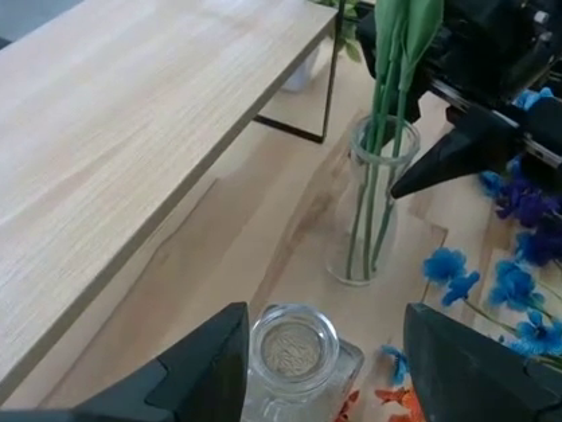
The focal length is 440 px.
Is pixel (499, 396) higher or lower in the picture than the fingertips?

lower

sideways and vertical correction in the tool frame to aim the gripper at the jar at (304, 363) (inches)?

left: 0.1 inches and down: 2.7 inches

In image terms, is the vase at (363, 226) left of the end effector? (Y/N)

N

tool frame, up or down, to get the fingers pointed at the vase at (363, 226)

down

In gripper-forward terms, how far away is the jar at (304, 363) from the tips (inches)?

3.2 inches

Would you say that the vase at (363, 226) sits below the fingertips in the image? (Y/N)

N

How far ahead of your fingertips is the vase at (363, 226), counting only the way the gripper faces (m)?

0.219 metres

